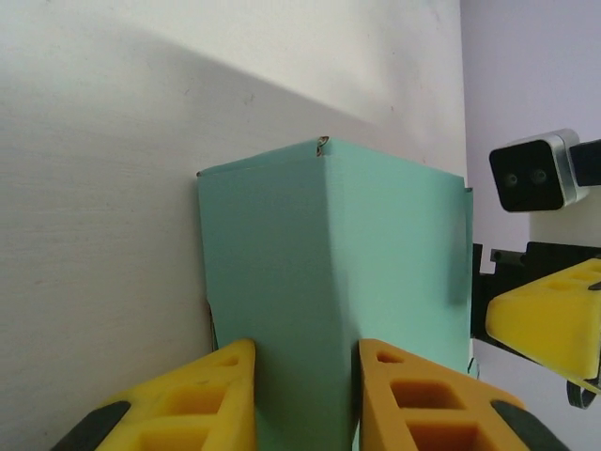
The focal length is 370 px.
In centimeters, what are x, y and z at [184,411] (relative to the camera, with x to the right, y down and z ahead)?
(-2.2, 3.6, 7.2)

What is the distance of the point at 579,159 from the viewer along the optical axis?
17.3 cm

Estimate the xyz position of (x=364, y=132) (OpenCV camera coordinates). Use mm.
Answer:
(38, -52, 209)

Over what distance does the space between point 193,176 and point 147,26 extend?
0.036 meters

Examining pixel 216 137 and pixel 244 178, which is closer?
pixel 244 178

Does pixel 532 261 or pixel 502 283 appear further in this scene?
pixel 502 283

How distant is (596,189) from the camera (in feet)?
0.601

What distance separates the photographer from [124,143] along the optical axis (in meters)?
0.080

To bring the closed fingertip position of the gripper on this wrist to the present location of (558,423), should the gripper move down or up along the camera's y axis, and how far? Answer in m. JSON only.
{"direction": "down", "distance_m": 0.313}

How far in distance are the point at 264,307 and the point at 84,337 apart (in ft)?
0.120

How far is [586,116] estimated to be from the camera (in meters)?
0.594

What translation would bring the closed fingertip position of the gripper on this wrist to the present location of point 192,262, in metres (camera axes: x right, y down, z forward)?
(-0.029, -0.025, 0.002)

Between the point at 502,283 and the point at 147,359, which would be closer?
the point at 147,359

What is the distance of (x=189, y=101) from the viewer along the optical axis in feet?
0.314

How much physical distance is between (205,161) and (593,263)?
16.2 centimetres

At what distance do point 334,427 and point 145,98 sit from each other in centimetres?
8.4

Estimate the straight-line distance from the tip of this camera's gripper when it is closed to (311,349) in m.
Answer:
0.017

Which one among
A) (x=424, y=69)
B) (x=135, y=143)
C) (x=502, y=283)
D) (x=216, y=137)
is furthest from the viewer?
(x=424, y=69)

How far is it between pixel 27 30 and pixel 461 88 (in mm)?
659

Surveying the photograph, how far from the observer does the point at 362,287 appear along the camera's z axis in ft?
0.291

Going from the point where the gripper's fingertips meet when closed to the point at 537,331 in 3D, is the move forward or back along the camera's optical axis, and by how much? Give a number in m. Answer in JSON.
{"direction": "forward", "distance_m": 0.027}

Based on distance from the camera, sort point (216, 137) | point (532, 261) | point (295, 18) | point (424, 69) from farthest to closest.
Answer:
1. point (424, 69)
2. point (532, 261)
3. point (295, 18)
4. point (216, 137)

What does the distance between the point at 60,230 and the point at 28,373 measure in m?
0.025

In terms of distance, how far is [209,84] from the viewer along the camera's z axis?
102 millimetres

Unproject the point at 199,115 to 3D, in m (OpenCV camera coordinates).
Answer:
(-0.026, -0.030, 0.099)

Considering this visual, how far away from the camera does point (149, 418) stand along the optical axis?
5.9 cm

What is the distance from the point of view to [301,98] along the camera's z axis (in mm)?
148
